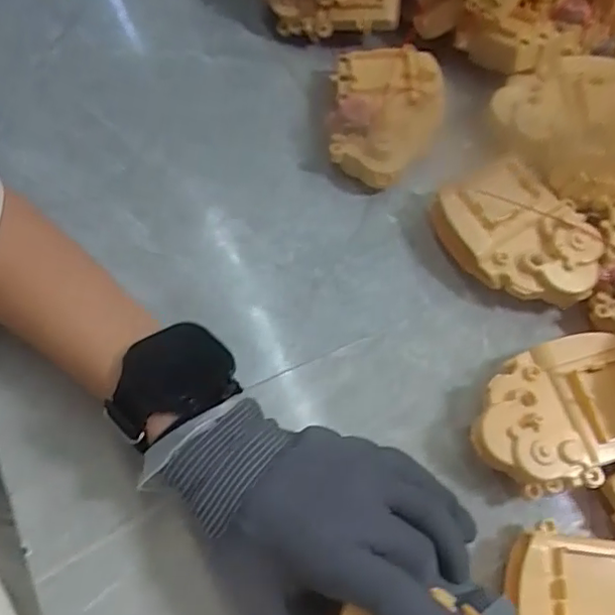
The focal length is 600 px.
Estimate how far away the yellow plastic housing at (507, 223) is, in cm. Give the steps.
Endpoints: (452, 185), (583, 299)
True span: about 10.7 cm
Span in pixels = sqrt((583 - 452)^2 + (299 - 185)^2) = 174 px
Distance = focal length * true span / span in pixels = 600 * 10.7 / 174 = 36.9 cm
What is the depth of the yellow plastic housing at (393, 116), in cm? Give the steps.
Endpoints: (382, 47), (382, 189)
True span: about 9.5 cm
Span in pixels = 189 - 47 = 142 px
Distance = focal length * true span / span in pixels = 600 * 9.5 / 142 = 40.1 cm
